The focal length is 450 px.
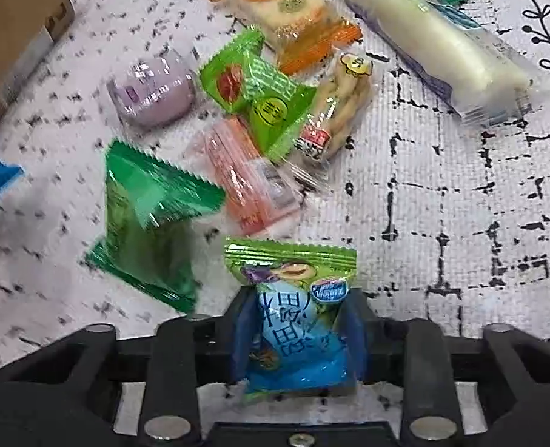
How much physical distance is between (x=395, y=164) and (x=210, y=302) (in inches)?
3.67

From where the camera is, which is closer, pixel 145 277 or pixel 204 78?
pixel 145 277

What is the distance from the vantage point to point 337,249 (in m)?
0.140

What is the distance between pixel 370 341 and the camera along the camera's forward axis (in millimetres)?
94

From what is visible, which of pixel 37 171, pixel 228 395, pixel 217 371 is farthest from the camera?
pixel 37 171

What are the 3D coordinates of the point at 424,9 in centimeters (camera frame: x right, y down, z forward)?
(6.8, -9.8, 18.4)

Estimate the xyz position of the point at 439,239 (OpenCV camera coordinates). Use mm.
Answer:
(61, 6, 162)

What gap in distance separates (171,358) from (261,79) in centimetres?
14.6

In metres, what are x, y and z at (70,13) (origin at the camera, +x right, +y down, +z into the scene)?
(-0.172, -0.169, 0.318)

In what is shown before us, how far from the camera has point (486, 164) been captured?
174mm

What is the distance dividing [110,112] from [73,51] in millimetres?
94

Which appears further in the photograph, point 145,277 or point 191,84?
point 191,84

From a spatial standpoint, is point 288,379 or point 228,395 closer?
point 288,379

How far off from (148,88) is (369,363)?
0.584ft

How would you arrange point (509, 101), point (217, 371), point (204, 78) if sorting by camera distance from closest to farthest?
point (217, 371) → point (509, 101) → point (204, 78)

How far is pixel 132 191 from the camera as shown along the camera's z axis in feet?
0.542

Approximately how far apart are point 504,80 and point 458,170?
4.4 centimetres

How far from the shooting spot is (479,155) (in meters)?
0.178

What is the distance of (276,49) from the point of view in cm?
21.4

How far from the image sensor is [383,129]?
19.0 cm

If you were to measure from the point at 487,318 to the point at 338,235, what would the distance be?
0.215 ft

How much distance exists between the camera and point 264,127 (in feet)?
0.656

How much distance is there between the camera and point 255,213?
0.182m
